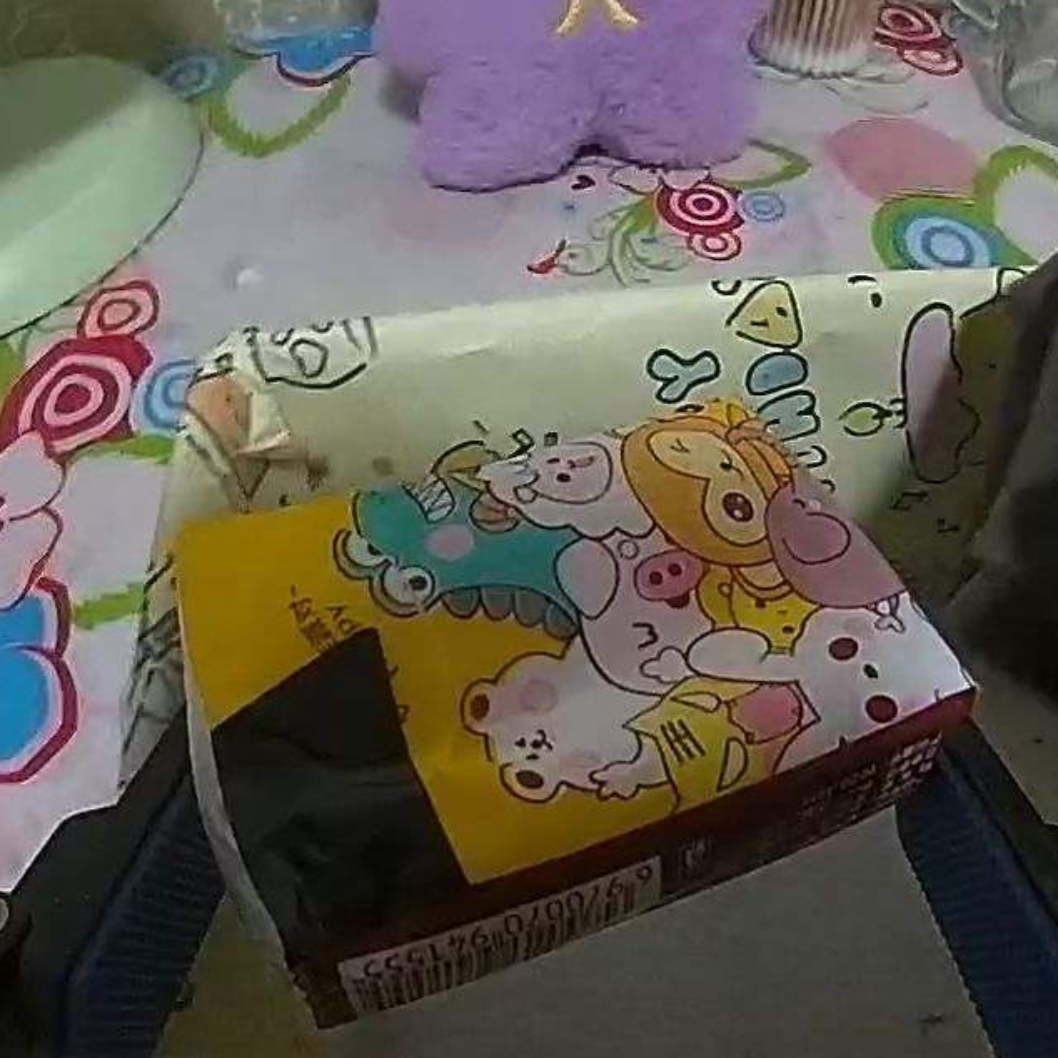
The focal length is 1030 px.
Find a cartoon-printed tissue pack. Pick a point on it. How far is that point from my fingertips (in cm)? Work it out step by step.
Where the fingertips would meet: pixel (566, 709), depth ≈ 13.1 cm
Cartoon-printed tissue pack: pixel (644, 673), depth ≈ 9.6 cm
Forward = object depth - fingertip depth = 9.6 - 13.1 = -3.5 cm
Right of the fingertips ≈ 0.8 cm
Down from the fingertips ≈ -1.3 cm
Distance = √(forward² + right² + down²) = √((-3.5)² + 0.8² + (-1.3)²) = 3.8 cm
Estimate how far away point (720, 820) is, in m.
0.089
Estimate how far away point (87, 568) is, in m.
0.242
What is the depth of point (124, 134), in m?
0.341
